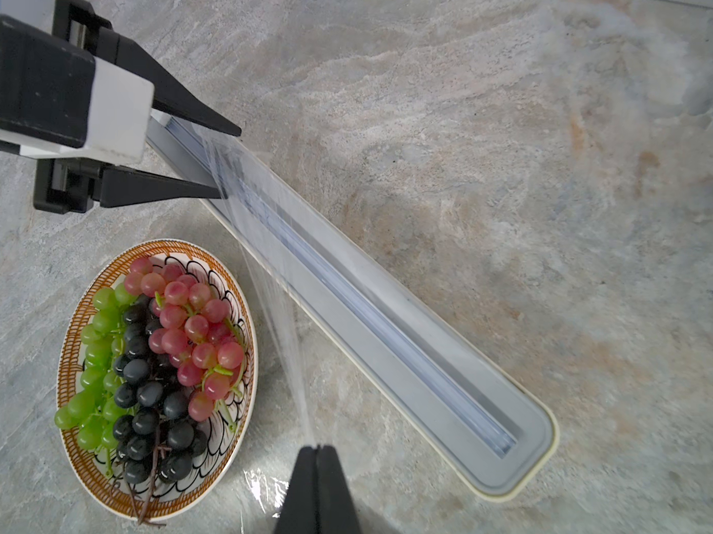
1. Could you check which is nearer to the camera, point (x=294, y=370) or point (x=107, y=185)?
point (x=107, y=185)
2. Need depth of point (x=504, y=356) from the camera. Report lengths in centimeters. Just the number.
24.1
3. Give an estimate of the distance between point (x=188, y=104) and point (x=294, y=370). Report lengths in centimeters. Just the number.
19.0
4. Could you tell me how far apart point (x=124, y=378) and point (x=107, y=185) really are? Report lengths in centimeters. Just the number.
14.4
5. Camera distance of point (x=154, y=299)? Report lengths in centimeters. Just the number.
27.3
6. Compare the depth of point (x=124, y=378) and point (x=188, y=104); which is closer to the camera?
point (x=188, y=104)
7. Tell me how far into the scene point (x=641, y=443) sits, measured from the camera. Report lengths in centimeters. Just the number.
21.5
